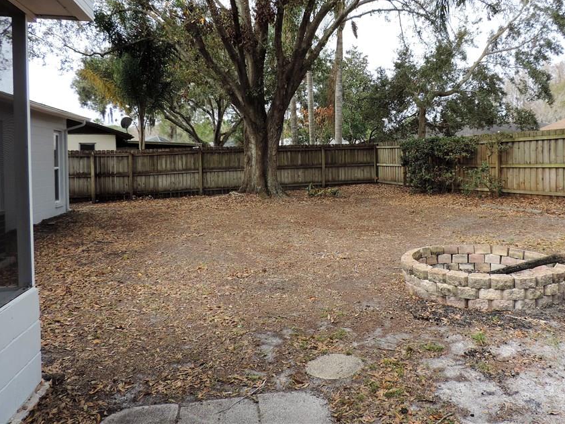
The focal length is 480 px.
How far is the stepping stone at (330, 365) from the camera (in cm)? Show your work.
Edges: (305, 366), (363, 366)
Actual size ~ 39.0 cm
Apparent size = 363 - 305 = 58 px
Distance = focal length * actual size / apparent size = 480 * 39.0 / 58 = 322.8 cm
